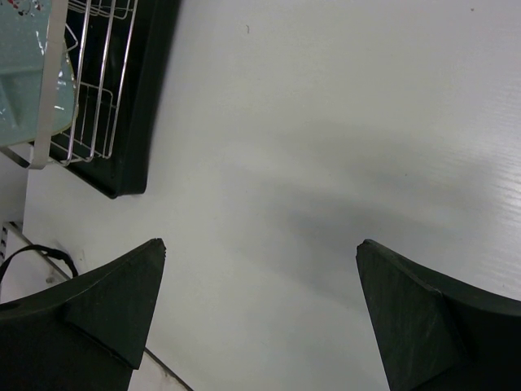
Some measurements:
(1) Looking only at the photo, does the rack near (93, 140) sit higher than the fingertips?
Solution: Yes.
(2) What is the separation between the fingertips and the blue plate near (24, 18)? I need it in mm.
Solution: 344 mm.
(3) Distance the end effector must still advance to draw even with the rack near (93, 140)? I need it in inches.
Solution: 8.2 in.
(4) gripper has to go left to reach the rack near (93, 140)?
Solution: Yes.
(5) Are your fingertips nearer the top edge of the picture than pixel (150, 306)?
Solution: Yes.
